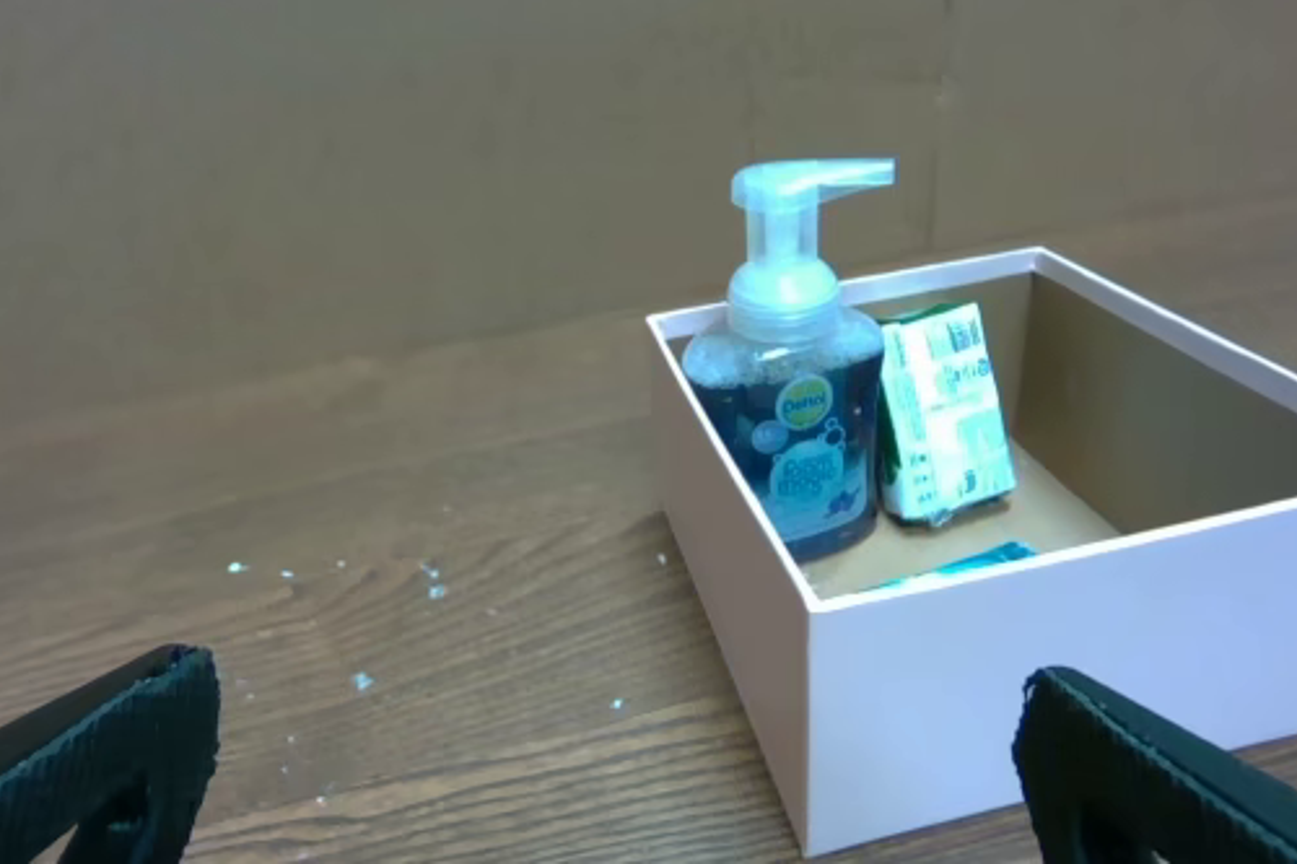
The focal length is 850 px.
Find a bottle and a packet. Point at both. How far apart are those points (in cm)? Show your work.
Bottle: at (802, 424), depth ≈ 32.6 cm
Packet: at (940, 416), depth ≈ 36.2 cm
Difference across the image ≈ 6.7 cm
Depth difference = 36.2 − 32.6 = 3.6 cm
Straight-line distance = √(difference across the image² + depth difference²) = √(6.7² + 3.6²) = 7.6 cm
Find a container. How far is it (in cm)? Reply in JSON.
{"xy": [1077, 631], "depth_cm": 21.9}
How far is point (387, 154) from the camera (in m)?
0.55
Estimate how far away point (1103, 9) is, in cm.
60.1
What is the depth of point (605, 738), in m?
0.30
